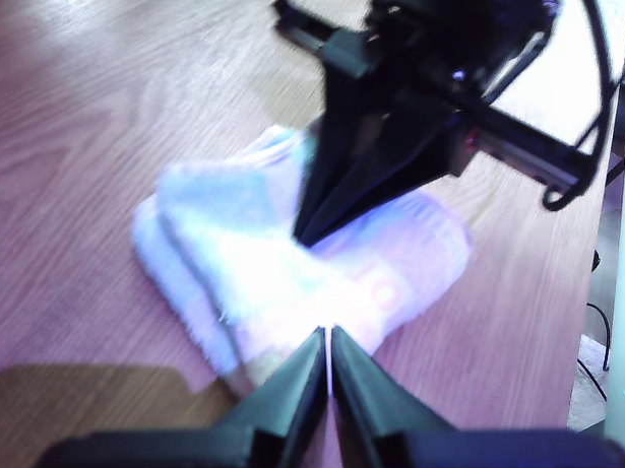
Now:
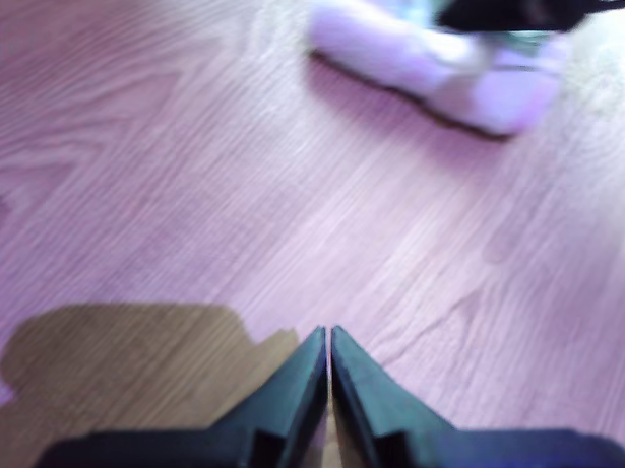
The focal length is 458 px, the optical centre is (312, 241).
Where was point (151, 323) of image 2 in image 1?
[40, 417]
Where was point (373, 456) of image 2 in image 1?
on the gripper
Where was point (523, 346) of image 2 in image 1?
[423, 385]
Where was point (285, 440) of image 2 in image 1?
on the gripper
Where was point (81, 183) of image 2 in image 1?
out of view
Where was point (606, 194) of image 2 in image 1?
[486, 229]
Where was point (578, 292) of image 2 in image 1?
[469, 325]
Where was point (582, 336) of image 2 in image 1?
[476, 367]
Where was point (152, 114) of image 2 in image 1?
[37, 193]
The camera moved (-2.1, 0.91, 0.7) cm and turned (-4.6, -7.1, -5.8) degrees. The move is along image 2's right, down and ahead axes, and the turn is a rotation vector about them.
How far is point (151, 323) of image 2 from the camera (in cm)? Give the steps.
In image 1: (40, 417)
Lens distortion: small
With the camera's turn undone = (40, 417) rotated by (4.6, 7.1, 5.8) degrees = (104, 344)
Disparity in x = 104 - 151 = -47 px
Pixels from centre = 104 - 312 = -208 px
Depth = (focal length * move right - pixels from centre * move ahead) / disparity = (458 * (-2.1) - (-208) * 0.7) / (-47) = (-961.8 - (-145.6)) / (-47) = -816.2 / (-47) = 17.4 cm
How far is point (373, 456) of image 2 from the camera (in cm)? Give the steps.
In image 1: it moves with the camera, so can't triangulate
Estimated depth: about 7.5 cm
